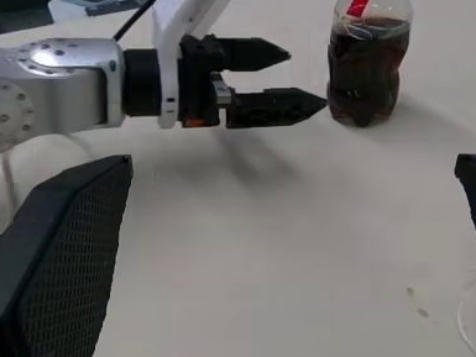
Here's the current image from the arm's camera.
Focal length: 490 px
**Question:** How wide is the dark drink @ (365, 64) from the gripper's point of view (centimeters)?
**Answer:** roughly 5.7 cm

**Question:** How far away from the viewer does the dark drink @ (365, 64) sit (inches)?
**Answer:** roughly 14.9 in

